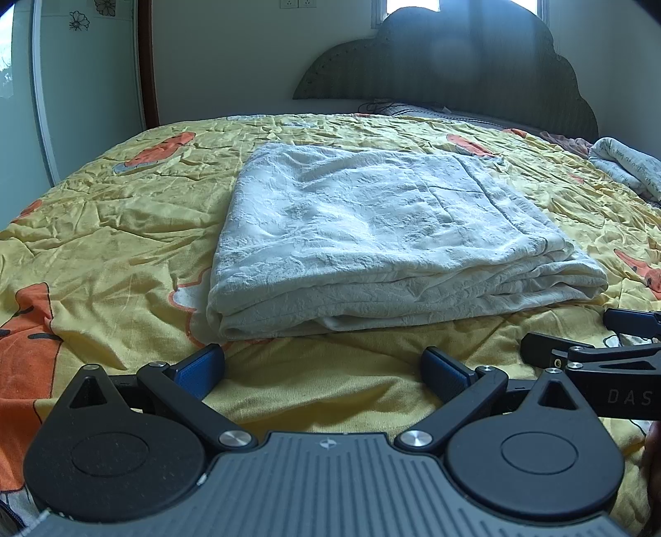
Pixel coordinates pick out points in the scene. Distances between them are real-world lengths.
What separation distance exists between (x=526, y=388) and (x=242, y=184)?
0.707 ft

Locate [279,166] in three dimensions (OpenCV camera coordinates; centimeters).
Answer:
(-4.0, -9.6, 25.2)

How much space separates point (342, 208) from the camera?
215 millimetres

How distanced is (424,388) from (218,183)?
27.8 centimetres

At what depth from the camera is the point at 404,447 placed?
2.40 inches

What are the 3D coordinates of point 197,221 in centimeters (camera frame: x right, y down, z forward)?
(-10.4, -4.5, 23.2)

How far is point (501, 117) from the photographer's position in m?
1.302

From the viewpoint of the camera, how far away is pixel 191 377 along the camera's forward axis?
101 millimetres

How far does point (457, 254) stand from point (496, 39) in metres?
1.684

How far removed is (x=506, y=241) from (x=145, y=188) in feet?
1.173

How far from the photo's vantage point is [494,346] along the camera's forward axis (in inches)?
5.56

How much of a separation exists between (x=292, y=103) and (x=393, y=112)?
19.67 inches

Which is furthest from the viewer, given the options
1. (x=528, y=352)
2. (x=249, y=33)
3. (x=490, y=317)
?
(x=249, y=33)

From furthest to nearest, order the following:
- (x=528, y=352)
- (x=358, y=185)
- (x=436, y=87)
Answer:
(x=436, y=87) → (x=358, y=185) → (x=528, y=352)

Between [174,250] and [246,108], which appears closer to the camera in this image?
[174,250]

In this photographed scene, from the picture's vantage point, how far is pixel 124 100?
0.954 metres

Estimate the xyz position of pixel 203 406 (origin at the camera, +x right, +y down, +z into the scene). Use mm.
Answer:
(-33, 34, 73)

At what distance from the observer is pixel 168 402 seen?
0.232 feet

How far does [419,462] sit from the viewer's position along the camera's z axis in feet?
0.180

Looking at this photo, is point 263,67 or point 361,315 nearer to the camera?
point 361,315

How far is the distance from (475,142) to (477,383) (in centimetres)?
63.1

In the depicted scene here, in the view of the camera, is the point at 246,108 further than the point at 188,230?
Yes

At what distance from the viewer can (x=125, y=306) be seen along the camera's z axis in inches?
6.02
